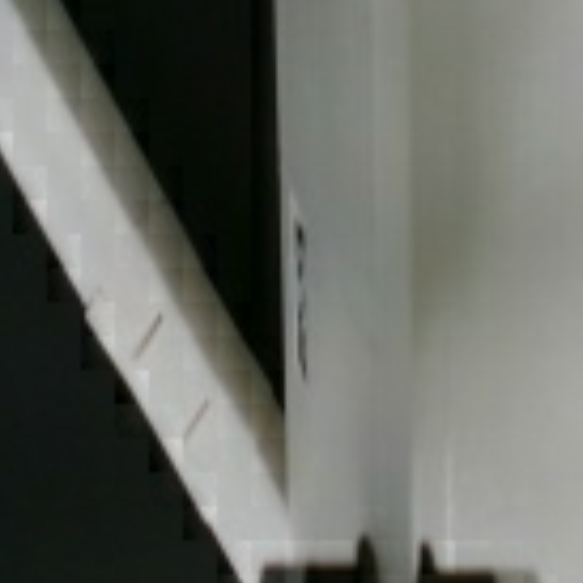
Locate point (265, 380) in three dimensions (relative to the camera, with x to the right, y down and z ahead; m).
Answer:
(-0.009, 0.017, 0.232)

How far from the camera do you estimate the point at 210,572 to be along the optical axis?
0.800ft

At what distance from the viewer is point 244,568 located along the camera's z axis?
0.211m

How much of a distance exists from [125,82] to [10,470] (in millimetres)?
88

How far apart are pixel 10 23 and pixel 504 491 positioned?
151 millimetres

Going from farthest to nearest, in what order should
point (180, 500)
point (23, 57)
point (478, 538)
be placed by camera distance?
point (180, 500), point (23, 57), point (478, 538)

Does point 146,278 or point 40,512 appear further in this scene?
point 40,512

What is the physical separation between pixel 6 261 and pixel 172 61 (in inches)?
2.72

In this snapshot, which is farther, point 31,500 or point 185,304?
point 31,500

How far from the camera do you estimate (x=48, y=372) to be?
0.241 metres

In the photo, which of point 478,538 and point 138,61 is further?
point 138,61

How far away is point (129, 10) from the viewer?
0.728 feet

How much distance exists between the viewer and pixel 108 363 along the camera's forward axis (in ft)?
0.781

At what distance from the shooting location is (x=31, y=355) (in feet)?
0.791

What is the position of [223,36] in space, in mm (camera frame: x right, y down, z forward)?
(-22, -46, 219)

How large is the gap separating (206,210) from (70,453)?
0.069 metres

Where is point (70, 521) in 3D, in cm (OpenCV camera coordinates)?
(-7.7, 4.5, 24.8)

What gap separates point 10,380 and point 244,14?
108 millimetres

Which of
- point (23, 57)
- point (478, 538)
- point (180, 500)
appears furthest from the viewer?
point (180, 500)

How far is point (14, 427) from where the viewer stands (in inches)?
9.68

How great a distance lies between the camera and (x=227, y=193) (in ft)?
0.740

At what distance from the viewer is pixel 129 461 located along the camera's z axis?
0.242m

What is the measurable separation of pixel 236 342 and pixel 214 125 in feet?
0.134
